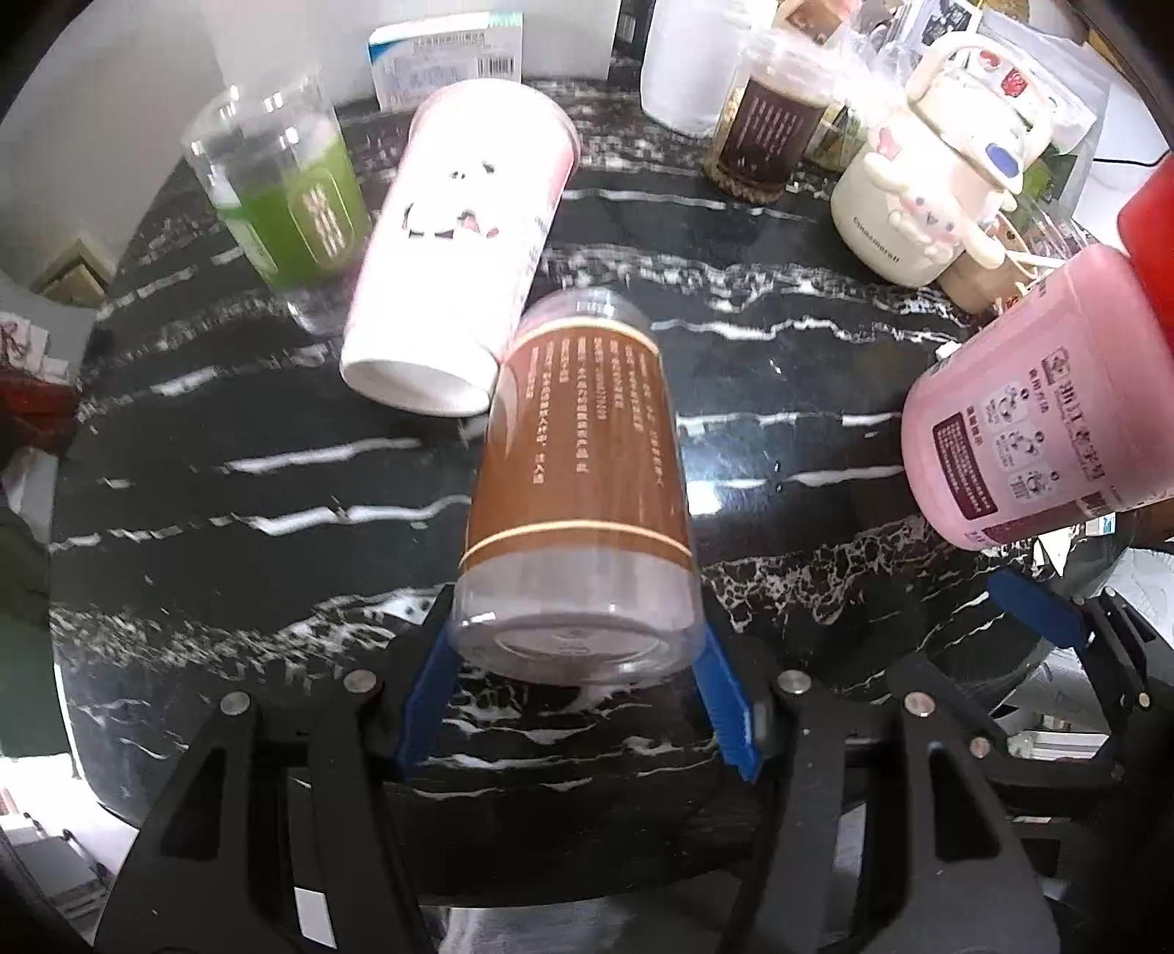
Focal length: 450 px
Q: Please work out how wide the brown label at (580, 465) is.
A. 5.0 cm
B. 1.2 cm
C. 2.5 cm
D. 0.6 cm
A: A
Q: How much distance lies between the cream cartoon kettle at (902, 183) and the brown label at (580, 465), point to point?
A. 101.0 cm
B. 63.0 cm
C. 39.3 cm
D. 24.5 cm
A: D
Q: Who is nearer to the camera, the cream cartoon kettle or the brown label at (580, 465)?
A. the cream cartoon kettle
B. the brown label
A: B
